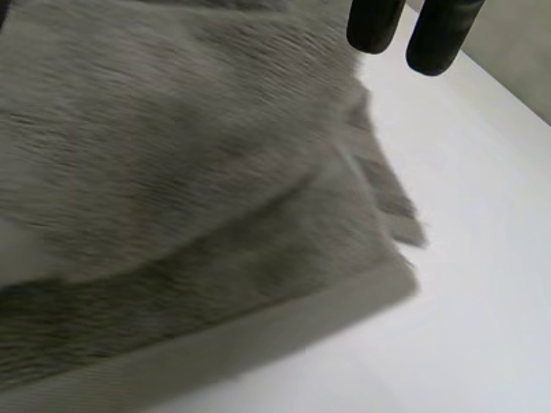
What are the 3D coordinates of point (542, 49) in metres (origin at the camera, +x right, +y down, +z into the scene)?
(0.317, -0.189, 0.671)

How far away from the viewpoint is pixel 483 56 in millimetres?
716

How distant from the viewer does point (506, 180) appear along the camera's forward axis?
47.8 centimetres

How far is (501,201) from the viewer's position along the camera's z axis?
44.5 cm

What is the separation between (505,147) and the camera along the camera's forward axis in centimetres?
53.0

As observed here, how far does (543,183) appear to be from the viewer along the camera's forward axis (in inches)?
20.43

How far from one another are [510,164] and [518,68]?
0.242 m

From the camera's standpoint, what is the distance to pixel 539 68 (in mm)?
678

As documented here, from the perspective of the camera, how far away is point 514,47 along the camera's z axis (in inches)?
27.13

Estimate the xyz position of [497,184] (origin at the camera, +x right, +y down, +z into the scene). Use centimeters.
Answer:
(18.0, -1.8, 46.1)

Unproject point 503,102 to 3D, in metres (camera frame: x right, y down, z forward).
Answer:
(0.257, -0.118, 0.635)

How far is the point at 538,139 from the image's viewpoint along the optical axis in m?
0.601

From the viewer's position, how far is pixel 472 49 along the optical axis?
722mm
